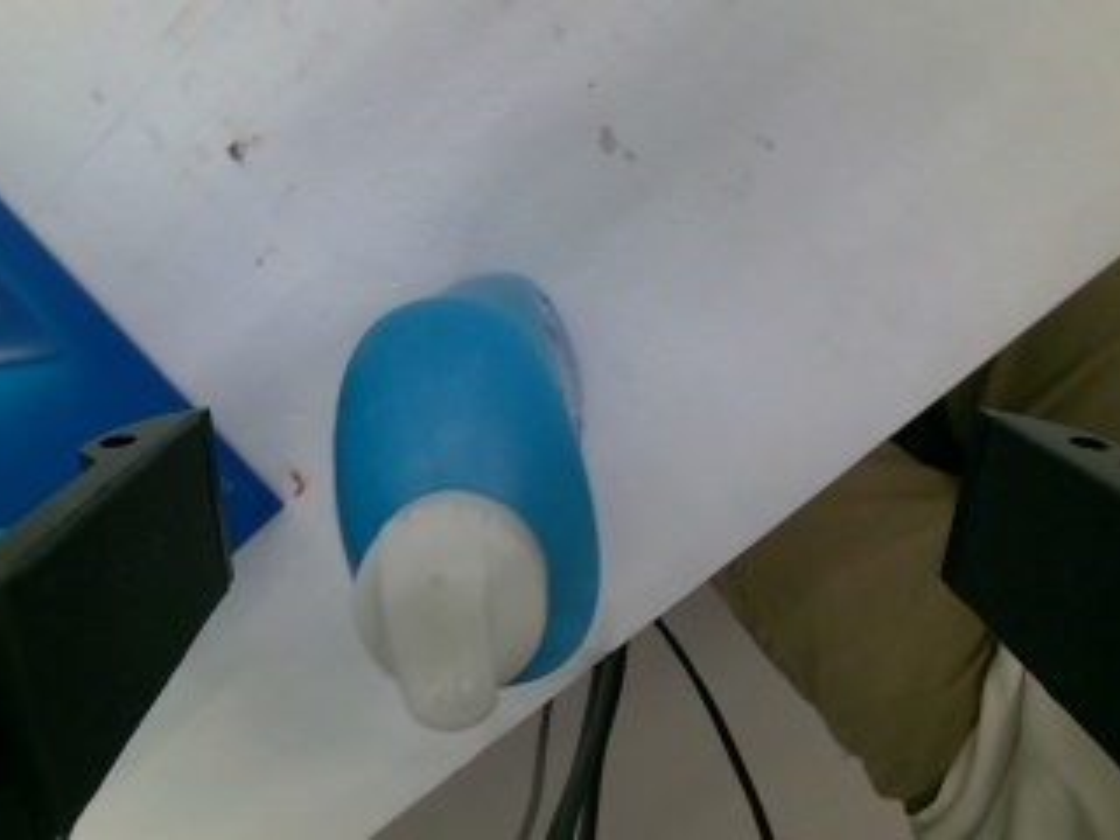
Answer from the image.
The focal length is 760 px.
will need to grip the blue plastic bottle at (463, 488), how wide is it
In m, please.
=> Around 0.05 meters, I'd say.
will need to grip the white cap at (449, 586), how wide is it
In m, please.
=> Around 0.03 meters, I'd say.
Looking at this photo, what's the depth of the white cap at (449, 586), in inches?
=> Approximately 5 inches.
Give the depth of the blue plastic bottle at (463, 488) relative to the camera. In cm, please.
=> The camera is 14 centimeters from the blue plastic bottle at (463, 488).
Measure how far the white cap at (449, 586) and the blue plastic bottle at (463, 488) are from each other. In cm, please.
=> Straight line: 2 centimeters.
